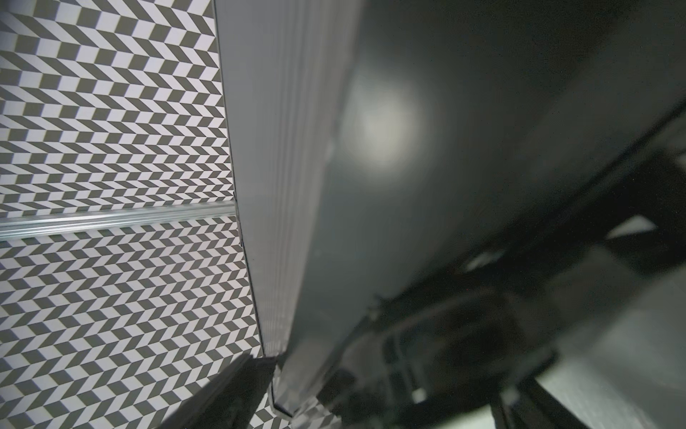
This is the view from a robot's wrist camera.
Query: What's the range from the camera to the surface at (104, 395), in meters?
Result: Roughly 0.484 meters
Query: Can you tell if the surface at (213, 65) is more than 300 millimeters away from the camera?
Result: Yes
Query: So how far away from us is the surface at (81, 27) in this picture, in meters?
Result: Roughly 0.372 meters
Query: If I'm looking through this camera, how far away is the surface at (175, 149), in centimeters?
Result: Roughly 58.9 centimeters
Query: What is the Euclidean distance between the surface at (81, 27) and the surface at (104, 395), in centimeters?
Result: Roughly 62.2 centimeters
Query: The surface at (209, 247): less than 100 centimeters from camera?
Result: Yes
